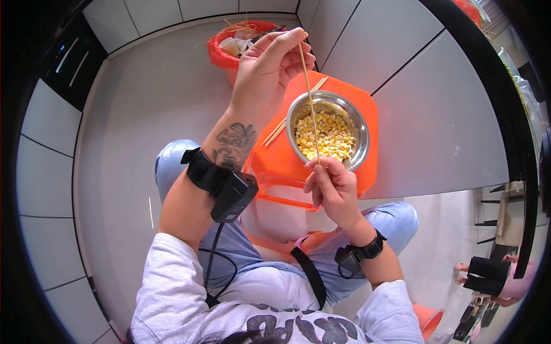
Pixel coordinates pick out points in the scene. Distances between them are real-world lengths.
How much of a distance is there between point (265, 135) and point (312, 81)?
0.187 metres

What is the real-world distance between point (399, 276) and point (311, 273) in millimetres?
219

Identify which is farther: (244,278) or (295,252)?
(295,252)

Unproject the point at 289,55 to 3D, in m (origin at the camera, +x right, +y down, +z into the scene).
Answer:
(0.005, -0.147, 0.184)

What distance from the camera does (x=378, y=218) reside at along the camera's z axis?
1.241 ft

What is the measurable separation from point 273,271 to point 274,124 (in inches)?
13.14

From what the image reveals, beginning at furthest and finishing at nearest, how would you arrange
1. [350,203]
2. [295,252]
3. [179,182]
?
[295,252]
[350,203]
[179,182]

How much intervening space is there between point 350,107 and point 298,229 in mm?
621

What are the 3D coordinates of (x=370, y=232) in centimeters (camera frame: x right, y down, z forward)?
(15.2, 10.6, 27.8)

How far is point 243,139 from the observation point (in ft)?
0.645

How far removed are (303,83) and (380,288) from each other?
1.620ft

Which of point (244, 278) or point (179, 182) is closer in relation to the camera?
point (179, 182)

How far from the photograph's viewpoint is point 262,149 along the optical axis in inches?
13.62

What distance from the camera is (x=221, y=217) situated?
0.200 m

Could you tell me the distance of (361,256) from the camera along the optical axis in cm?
29.0

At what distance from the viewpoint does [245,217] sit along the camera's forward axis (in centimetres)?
75.1

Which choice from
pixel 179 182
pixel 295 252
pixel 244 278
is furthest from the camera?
pixel 295 252

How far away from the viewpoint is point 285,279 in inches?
13.57

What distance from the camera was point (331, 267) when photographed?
1.287 feet

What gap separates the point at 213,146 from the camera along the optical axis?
0.188 metres

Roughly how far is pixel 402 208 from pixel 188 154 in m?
0.447

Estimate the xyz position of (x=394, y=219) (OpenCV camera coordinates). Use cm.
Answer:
(25.6, 10.8, 34.5)

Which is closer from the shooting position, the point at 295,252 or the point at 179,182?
the point at 179,182
